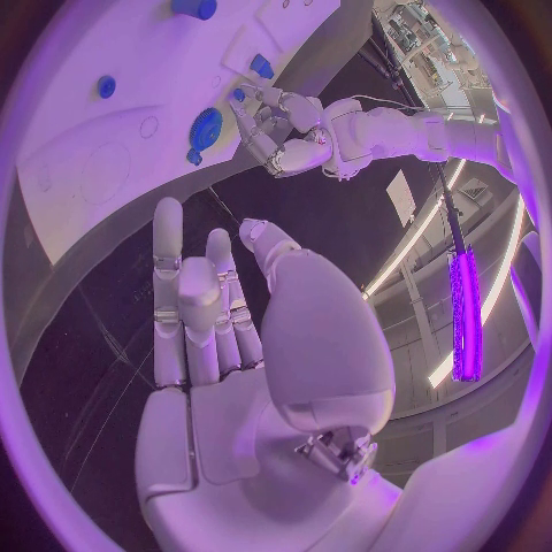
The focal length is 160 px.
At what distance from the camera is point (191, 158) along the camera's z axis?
0.190 m

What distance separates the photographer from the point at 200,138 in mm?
168
